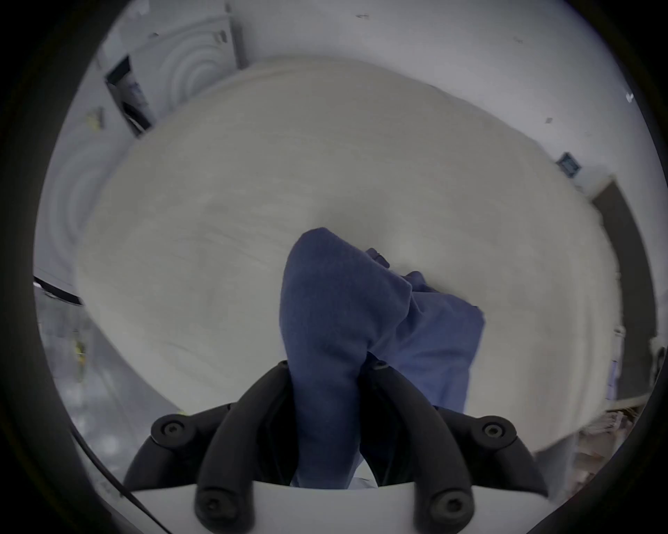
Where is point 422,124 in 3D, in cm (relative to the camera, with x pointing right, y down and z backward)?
(19.3, -31.5, -33.3)

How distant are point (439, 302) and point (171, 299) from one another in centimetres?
31.6

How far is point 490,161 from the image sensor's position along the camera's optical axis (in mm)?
320

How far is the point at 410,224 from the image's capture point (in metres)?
0.24

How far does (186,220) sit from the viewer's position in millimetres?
223

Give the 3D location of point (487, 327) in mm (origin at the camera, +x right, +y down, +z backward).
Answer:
(195, 77, -196)

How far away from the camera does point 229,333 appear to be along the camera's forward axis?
184 mm

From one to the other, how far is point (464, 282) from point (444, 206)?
0.11 metres

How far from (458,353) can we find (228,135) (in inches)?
19.70

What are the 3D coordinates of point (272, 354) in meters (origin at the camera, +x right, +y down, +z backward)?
(-0.062, 0.088, -0.181)

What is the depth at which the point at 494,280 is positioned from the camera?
0.716 ft

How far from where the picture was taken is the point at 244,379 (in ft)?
0.56

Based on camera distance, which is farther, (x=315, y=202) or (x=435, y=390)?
(x=315, y=202)

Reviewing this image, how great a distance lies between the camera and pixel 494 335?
0.19 meters

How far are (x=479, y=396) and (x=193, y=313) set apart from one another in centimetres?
36.2

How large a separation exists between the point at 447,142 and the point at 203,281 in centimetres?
49.6

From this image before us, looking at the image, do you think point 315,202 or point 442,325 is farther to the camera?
point 315,202

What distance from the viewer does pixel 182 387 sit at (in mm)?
158

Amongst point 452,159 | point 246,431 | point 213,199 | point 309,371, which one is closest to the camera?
point 246,431

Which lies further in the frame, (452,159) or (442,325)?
(452,159)

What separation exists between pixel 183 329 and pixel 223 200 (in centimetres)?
17.6

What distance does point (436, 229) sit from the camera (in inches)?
9.32

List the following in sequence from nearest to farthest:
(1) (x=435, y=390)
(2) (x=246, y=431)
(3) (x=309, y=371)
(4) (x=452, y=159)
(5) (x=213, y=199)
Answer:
(2) (x=246, y=431), (3) (x=309, y=371), (1) (x=435, y=390), (5) (x=213, y=199), (4) (x=452, y=159)
